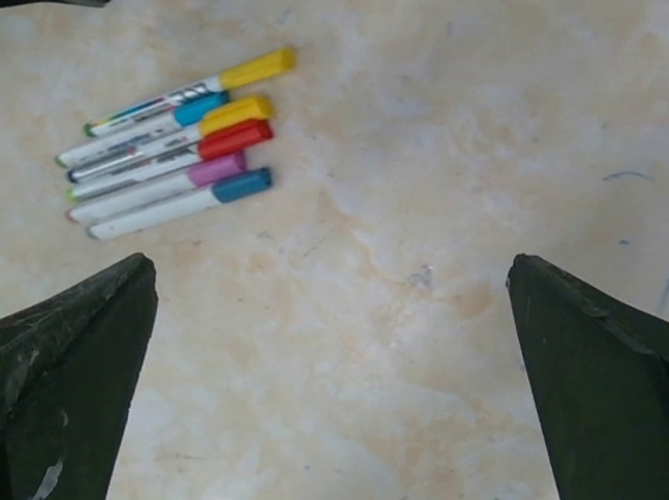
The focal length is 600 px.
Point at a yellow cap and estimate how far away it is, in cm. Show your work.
Pixel: (273, 63)
Edges: (222, 83), (294, 55)
Size in pixels = √((294 - 222)² + (83 - 55)²) = 77 px
Physical size ≈ 4.2 cm
Distance = focal length · physical size / size in pixels = 600 · 4.2 / 77 = 32.7 cm
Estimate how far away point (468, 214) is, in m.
0.275
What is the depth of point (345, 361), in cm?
29.2
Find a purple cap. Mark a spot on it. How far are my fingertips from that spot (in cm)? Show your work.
Where the fingertips would meet: pixel (337, 267), depth ≈ 14.9 cm
Purple cap: pixel (207, 172), depth ≈ 31.9 cm
Ahead = object depth - fingertip depth = 31.9 - 14.9 = 17.0 cm
Right of the fingertips ≈ -7.3 cm
Down from the fingertips ≈ -2.7 cm
Total distance = √(ahead² + right² + down²) = √(17.0² + (-7.3)² + (-2.7)²) = 18.7 cm
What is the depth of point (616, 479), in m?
0.093
